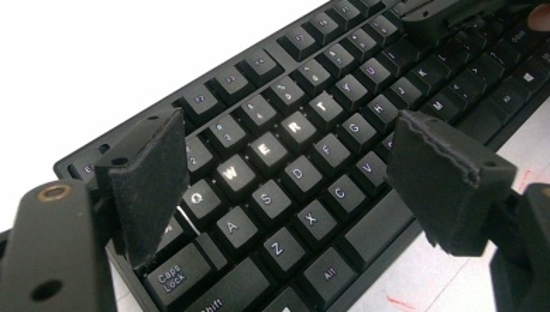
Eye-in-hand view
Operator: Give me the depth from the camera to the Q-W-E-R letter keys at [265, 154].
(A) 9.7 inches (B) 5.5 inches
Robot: B
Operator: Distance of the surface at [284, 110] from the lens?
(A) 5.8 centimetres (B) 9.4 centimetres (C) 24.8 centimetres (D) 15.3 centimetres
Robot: D
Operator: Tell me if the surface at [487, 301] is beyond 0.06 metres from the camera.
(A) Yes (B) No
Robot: A
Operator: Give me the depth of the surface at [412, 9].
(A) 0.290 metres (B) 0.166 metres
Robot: B
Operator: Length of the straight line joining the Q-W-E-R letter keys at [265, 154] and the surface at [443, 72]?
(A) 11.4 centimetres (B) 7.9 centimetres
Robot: A
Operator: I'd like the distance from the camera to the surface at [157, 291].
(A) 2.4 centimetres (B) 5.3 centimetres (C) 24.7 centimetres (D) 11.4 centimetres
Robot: D
